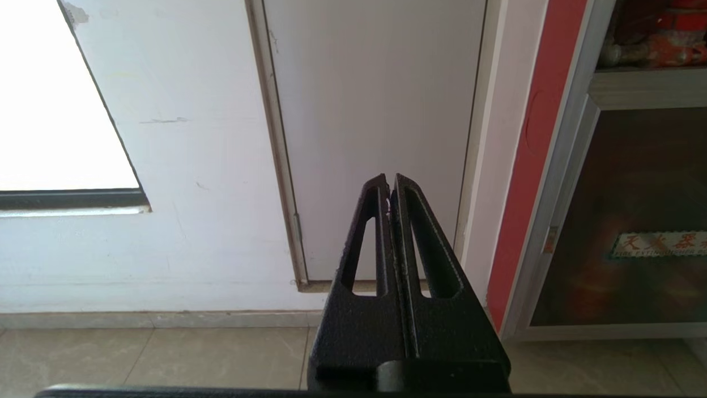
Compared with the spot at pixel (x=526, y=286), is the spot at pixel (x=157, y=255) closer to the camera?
Nope.
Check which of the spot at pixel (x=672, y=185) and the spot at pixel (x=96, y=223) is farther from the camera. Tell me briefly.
the spot at pixel (x=96, y=223)
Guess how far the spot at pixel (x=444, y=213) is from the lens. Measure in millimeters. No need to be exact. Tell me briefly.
Somewhere near 1161 mm.
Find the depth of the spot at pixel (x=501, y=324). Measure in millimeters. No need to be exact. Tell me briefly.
About 1109 mm.
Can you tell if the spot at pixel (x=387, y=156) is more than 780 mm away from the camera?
Yep.
